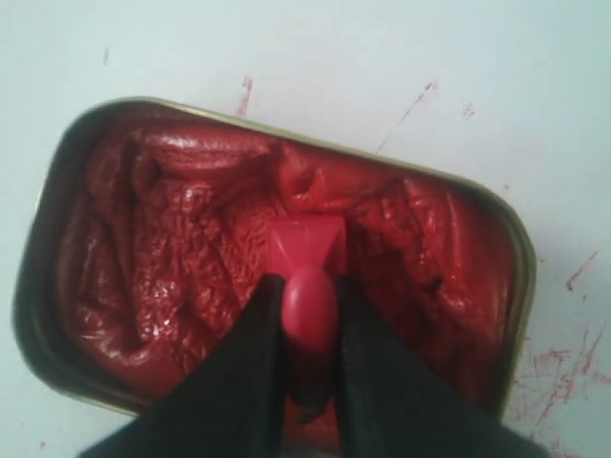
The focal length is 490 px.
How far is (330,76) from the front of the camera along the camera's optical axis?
164mm

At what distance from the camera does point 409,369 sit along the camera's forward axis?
3.08 inches

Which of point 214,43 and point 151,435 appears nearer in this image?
point 151,435

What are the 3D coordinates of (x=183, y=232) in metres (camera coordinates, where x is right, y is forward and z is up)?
(-0.036, 0.145, -0.001)

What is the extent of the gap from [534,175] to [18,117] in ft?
0.584

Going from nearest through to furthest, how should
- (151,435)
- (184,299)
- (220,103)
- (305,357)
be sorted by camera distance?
(151,435) → (305,357) → (184,299) → (220,103)

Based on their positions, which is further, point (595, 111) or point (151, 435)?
point (595, 111)

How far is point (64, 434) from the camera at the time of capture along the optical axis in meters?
0.178

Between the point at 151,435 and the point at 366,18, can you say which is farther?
the point at 366,18

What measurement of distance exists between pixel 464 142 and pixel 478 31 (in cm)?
3.8

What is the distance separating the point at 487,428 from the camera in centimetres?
6.5

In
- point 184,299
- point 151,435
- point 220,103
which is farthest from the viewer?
point 220,103

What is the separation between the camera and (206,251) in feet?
0.475

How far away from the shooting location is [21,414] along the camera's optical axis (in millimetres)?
178

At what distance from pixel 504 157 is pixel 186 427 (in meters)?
0.139

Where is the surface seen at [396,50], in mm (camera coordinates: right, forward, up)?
(31, 163, 60)

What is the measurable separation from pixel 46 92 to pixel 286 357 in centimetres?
13.3

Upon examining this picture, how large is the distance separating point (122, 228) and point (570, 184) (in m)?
0.146

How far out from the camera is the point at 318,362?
9.8cm

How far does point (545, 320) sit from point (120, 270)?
0.457 ft

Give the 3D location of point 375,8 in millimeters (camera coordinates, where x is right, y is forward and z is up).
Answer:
(24, 162, 75)

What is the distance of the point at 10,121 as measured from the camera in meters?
0.170

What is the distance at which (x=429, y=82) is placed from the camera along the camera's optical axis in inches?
6.43
